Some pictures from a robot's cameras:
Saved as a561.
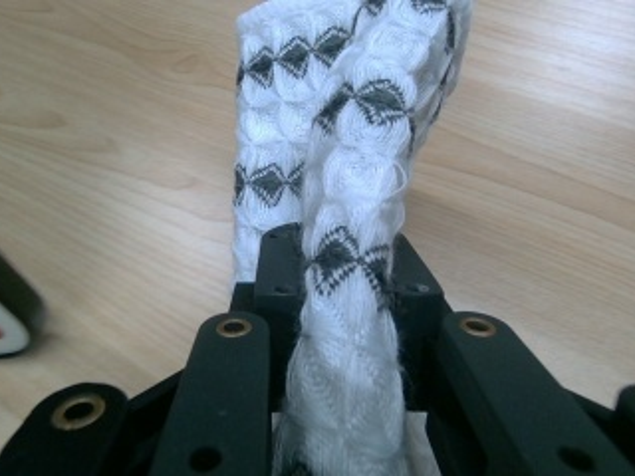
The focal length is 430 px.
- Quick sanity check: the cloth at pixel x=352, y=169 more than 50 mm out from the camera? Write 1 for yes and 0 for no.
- 1
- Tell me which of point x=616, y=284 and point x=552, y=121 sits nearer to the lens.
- Point x=616, y=284
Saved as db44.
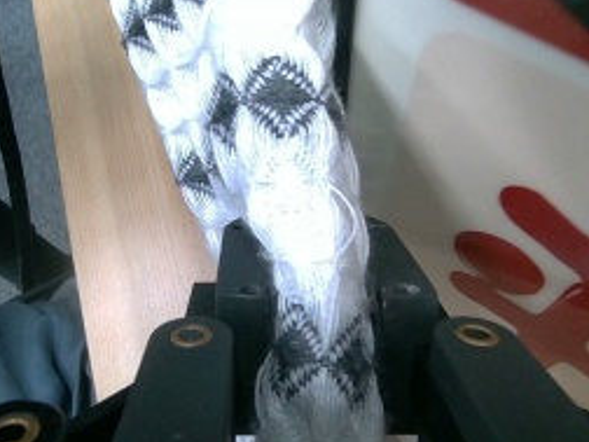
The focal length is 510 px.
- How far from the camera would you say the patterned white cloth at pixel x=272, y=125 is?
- 78 mm
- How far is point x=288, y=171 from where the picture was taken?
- 78 mm
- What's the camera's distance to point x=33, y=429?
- 55 mm
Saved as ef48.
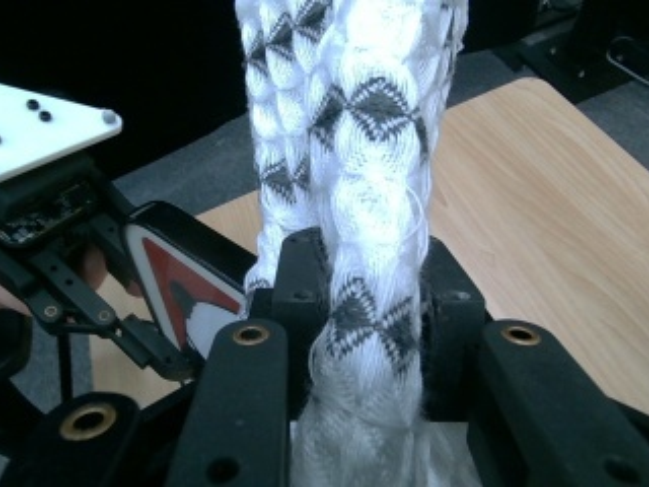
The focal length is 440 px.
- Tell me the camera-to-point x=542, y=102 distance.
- 517 mm
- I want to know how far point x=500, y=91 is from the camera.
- 538 mm
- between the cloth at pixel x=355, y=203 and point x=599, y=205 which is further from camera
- Point x=599, y=205
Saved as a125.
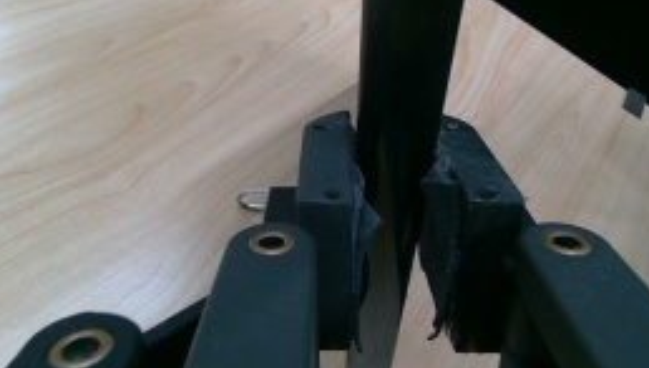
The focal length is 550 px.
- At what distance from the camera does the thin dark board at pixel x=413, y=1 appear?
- 74 mm
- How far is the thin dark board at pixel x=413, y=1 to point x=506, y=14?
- 571 mm
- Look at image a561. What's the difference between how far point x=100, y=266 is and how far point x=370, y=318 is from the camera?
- 102 mm
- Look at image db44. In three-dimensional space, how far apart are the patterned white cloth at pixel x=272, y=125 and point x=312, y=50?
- 12 mm
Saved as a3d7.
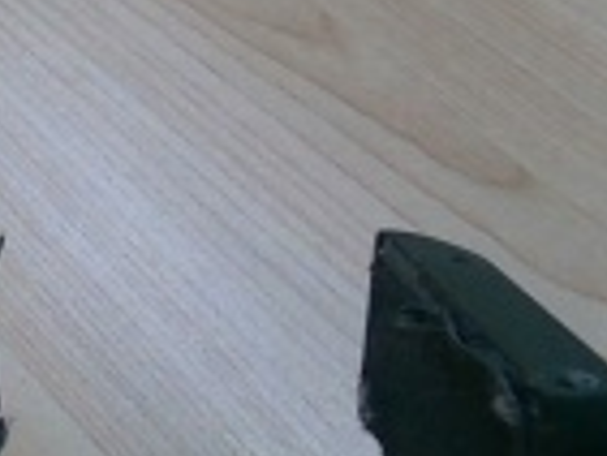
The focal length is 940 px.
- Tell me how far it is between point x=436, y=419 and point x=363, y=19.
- 131 mm
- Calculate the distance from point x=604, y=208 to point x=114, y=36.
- 102 mm
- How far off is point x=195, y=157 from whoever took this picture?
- 186 mm
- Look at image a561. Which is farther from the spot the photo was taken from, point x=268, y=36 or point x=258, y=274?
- Point x=268, y=36
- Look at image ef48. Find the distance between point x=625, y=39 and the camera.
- 1350 mm
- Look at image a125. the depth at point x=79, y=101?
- 338 mm
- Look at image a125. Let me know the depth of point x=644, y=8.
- 710 mm
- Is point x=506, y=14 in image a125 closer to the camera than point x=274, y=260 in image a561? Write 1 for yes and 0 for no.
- 0
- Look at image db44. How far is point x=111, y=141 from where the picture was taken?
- 258 mm
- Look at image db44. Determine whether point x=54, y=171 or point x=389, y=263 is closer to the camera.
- Point x=389, y=263
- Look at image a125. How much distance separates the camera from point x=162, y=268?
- 289 mm
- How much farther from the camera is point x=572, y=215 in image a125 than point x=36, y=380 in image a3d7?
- 252 mm
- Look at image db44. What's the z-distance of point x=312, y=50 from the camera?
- 76 mm
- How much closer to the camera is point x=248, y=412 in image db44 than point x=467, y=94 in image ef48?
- 1331 mm
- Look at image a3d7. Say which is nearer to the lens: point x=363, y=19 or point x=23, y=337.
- Point x=23, y=337
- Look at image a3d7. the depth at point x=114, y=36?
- 197 mm
